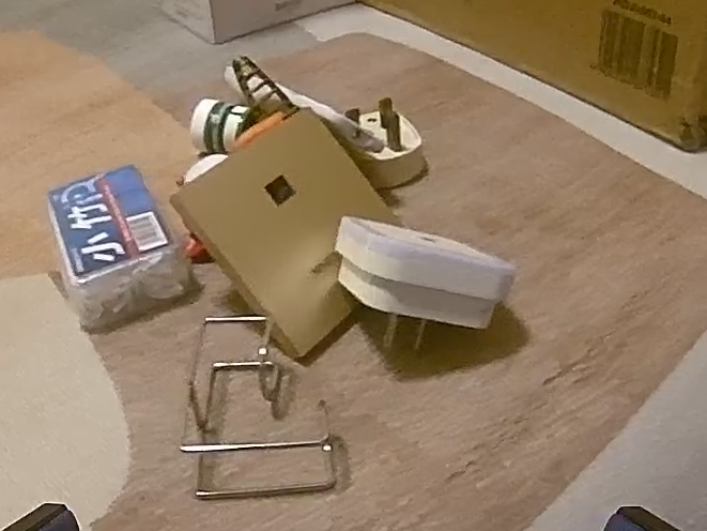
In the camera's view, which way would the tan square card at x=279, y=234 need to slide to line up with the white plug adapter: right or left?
Right
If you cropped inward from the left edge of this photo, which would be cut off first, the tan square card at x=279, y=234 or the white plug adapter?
The tan square card
